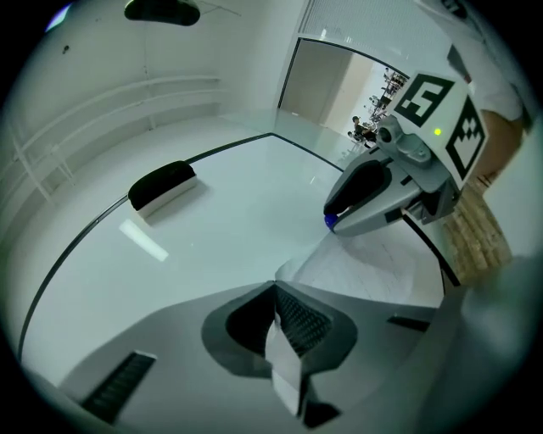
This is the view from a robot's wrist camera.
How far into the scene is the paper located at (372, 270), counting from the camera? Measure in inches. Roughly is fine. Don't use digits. seven inches
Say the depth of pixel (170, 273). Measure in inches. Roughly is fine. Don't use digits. five inches
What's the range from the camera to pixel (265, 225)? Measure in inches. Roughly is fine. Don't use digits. seven inches
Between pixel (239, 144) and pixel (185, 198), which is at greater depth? pixel (239, 144)
